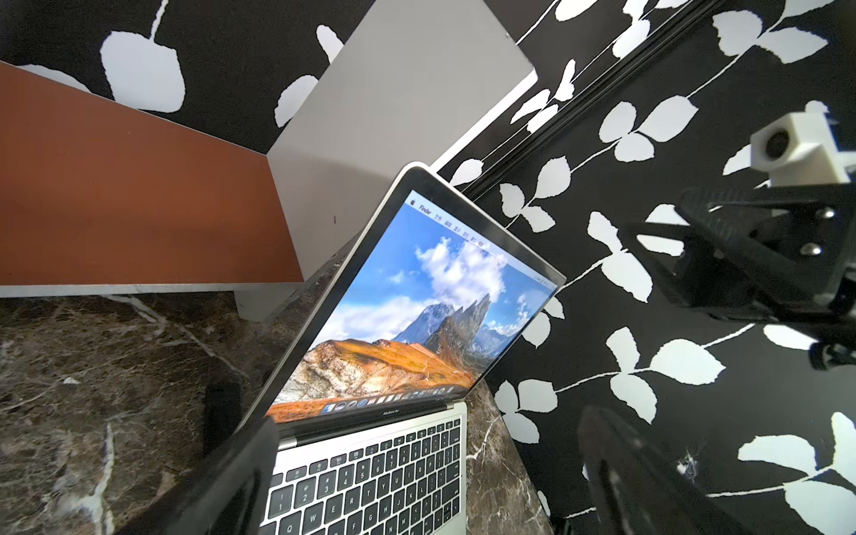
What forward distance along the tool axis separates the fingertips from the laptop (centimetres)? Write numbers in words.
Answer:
Twelve centimetres.
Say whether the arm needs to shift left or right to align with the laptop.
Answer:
Right.
